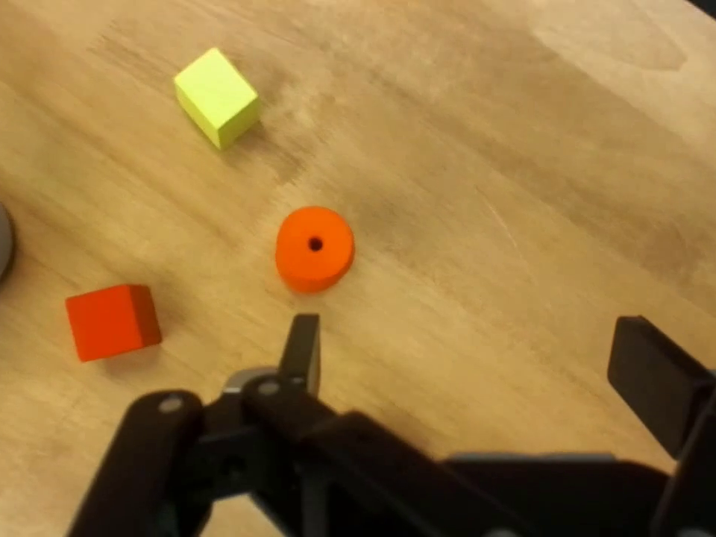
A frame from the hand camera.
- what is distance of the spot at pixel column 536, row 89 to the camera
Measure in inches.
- Maybe 12.2 inches.
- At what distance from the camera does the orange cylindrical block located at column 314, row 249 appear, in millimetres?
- Depth: 267 millimetres.
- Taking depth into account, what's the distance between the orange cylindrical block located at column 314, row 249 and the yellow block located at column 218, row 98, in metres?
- 0.091 metres
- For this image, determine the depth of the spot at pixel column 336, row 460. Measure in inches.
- About 3.4 inches from the camera.
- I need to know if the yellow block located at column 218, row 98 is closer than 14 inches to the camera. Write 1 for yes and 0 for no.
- 1
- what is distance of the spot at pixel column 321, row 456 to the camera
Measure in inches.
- Looks like 3.5 inches.
